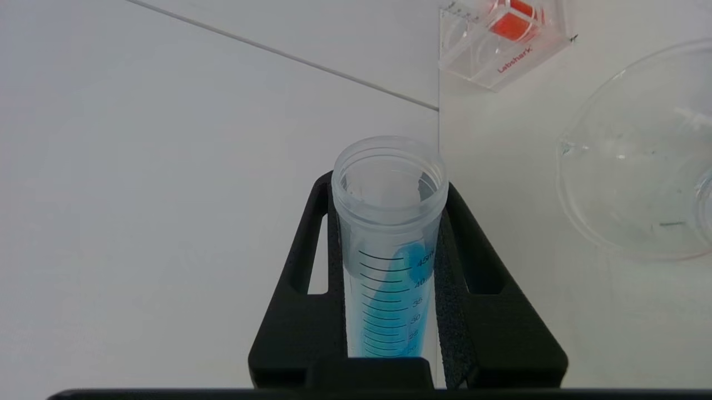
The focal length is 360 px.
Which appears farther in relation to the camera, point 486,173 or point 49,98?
point 486,173

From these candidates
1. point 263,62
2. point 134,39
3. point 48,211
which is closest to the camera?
point 48,211

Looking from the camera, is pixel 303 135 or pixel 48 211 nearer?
pixel 48 211

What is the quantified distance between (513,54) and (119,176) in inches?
14.08

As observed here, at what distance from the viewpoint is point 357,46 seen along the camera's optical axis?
0.435 m

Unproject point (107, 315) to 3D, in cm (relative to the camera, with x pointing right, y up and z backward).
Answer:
(-18.7, -9.0, -27.0)

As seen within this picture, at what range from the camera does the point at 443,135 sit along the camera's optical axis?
0.442m

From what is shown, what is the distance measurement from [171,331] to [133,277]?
0.173ft

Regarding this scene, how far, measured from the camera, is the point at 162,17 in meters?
0.344

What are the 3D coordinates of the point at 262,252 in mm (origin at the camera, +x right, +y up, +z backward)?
(-82, -50, -327)

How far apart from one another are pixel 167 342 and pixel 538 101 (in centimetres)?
37.8

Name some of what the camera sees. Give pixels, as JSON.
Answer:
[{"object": "graduated test tube", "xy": [389, 250]}]

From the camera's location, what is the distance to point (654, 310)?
0.216 meters

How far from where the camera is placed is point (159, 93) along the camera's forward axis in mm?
329

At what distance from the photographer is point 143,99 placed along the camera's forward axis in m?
0.322

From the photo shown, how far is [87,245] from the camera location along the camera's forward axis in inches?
11.01

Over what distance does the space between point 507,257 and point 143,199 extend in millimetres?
328

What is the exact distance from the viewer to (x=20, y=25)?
296 millimetres
